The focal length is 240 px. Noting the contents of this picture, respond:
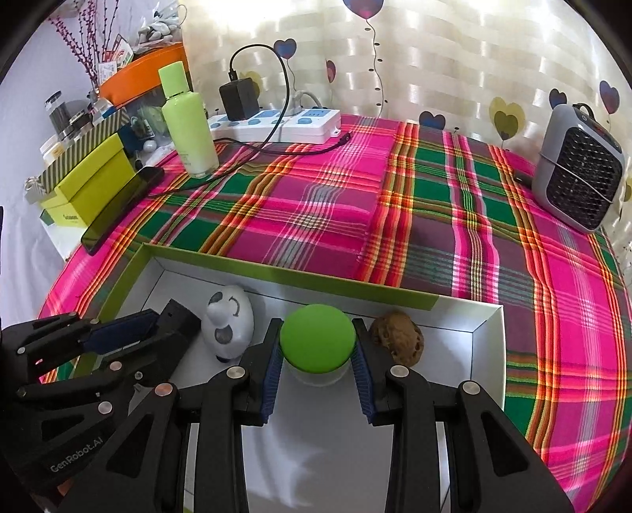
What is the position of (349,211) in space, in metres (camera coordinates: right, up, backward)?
(0.029, 0.044, -0.195)

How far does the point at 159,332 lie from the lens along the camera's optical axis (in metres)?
0.124

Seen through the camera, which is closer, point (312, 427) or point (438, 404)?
point (438, 404)

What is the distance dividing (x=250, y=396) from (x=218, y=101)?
55.9cm

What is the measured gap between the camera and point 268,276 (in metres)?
0.132

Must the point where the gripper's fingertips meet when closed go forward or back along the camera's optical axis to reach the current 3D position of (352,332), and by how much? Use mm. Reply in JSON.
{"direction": "back", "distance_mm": 27}

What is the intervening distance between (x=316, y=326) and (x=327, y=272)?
0.201 ft

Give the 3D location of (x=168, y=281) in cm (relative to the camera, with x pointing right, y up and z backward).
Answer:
(-11.8, -1.3, -17.2)

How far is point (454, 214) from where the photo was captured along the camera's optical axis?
18.3 cm

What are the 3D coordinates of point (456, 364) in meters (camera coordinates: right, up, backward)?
(0.080, -0.057, -0.112)

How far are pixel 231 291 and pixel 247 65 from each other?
1.553 ft

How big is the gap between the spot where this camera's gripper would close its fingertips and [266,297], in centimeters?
4.3

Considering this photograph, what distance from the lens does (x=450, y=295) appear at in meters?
0.141

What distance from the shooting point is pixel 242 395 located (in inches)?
2.78

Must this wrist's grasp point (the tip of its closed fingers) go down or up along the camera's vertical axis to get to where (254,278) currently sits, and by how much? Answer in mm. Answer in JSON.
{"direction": "up", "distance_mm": 29}

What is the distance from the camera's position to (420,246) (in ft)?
0.545

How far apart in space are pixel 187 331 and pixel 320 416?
0.093m

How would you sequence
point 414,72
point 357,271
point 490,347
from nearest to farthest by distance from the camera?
point 490,347 → point 357,271 → point 414,72

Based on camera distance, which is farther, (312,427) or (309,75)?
(309,75)

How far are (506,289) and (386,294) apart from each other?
106 millimetres

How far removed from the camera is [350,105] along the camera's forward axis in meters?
0.349

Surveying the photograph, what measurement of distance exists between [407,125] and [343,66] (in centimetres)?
14.6

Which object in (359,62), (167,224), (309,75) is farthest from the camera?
(309,75)

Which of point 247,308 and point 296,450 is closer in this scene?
point 296,450

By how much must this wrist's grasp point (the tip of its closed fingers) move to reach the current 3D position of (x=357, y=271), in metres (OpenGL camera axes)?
(0.028, 0.032, -0.031)

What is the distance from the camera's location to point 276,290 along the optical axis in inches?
5.62

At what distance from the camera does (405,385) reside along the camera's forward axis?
6.9 cm
